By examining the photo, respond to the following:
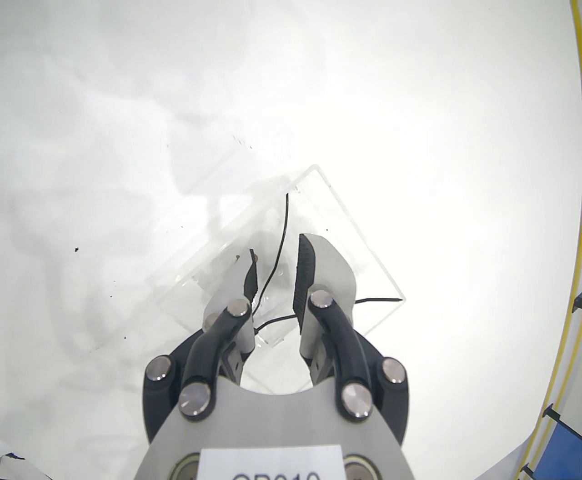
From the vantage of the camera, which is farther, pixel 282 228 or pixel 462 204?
pixel 462 204

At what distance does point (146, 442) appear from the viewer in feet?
0.53

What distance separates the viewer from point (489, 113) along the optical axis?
161 mm

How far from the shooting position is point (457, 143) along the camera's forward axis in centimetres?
16.1

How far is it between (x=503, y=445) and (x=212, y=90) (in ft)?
2.02

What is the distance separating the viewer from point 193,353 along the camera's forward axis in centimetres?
6.9

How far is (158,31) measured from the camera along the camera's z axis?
0.11 meters

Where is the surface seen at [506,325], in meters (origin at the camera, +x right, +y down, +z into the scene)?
(0.243, 0.101, 0.230)

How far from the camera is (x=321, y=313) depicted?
3.10 inches

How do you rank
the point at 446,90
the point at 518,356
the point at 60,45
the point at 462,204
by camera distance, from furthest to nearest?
the point at 518,356
the point at 462,204
the point at 446,90
the point at 60,45

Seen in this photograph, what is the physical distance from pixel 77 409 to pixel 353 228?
0.760 feet

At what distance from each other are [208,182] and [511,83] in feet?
0.80

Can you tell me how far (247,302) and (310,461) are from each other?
0.05 meters

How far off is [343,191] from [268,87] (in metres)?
0.08

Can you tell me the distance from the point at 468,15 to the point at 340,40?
105 millimetres

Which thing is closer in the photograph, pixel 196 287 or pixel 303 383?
pixel 196 287

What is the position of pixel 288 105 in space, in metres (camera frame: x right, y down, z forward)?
(0.001, -0.074, 0.129)

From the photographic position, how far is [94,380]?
14.1 centimetres

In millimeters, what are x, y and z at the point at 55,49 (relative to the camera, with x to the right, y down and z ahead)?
(-113, -91, 96)

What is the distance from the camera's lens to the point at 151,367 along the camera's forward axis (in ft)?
0.23

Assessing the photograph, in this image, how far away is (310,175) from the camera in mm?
142

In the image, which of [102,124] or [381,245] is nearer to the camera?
[102,124]

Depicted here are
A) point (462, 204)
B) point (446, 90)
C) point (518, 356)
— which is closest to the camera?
point (446, 90)
